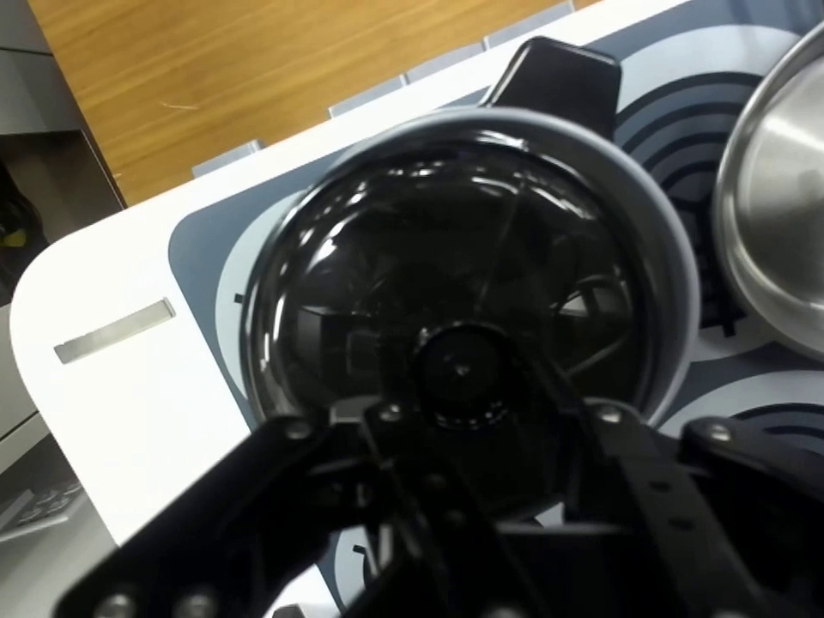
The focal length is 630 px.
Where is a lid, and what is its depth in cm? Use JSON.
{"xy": [430, 239], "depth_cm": 16.3}
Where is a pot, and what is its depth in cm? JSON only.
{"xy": [670, 257], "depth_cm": 16.0}
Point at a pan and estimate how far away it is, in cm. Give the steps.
Position in the image: (823, 197)
Edges: (806, 34), (806, 352)
Size in the image = 352 − 34 = 318 px
True size ≈ 9.7 cm
Depth = focal length × true size ÷ size in the image = 630 × 9.7 ÷ 318 = 19.2 cm
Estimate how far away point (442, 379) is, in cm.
15.6
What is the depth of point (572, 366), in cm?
16.7
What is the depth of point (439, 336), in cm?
15.5
